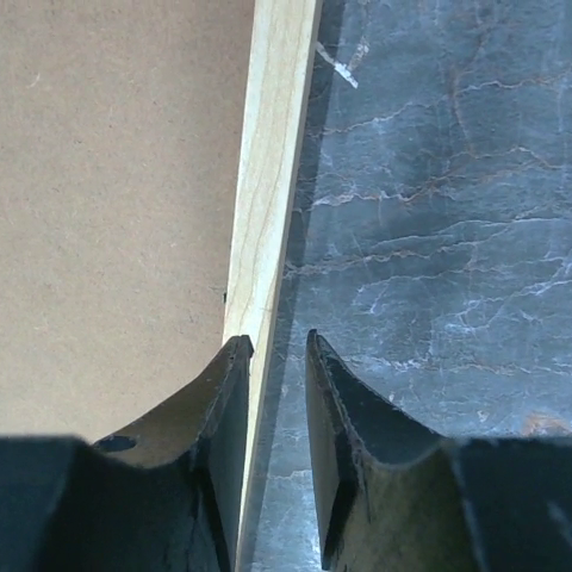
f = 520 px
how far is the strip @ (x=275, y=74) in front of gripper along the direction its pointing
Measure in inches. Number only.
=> 2.1
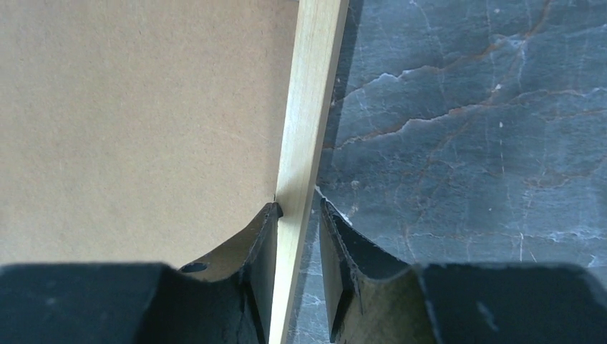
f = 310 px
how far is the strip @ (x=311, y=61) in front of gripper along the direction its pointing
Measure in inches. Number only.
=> 1.4
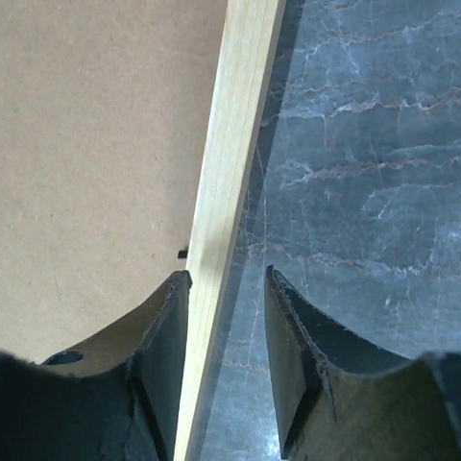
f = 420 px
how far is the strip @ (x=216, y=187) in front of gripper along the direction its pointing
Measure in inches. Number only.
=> 1.2
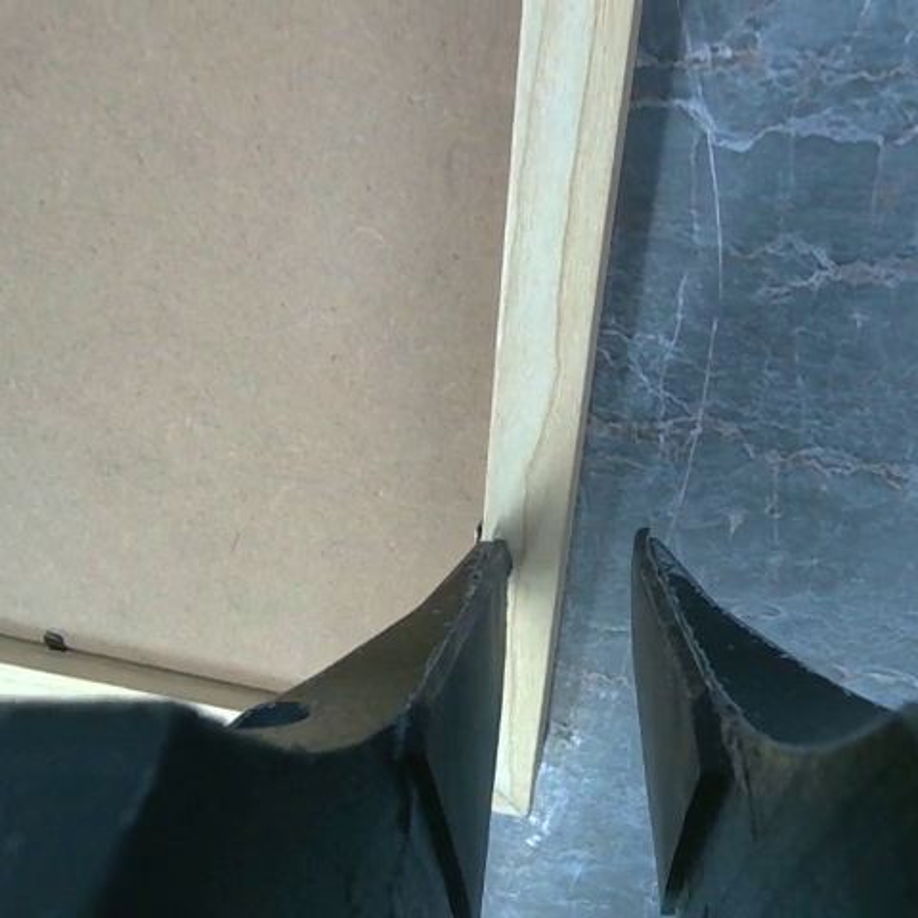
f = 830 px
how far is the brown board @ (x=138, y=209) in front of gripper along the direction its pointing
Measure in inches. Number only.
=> 1.7
